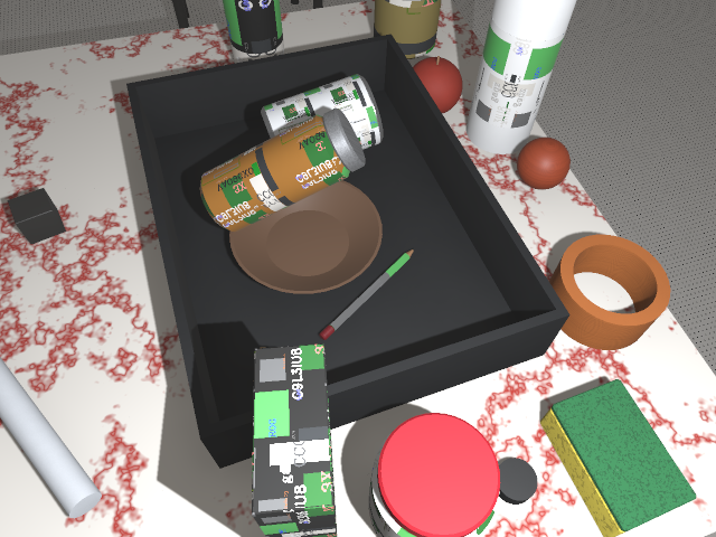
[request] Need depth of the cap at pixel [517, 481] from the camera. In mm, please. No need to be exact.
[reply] About 448 mm.
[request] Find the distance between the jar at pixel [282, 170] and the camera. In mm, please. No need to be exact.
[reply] About 503 mm.
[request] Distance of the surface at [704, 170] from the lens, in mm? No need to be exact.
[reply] About 1615 mm.
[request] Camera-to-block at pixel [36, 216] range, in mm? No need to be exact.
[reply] About 564 mm.
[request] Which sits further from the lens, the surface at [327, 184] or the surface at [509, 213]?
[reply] The surface at [509, 213].
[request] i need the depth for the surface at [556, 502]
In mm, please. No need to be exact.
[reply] About 452 mm.
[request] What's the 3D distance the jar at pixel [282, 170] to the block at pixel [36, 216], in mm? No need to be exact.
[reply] About 253 mm.
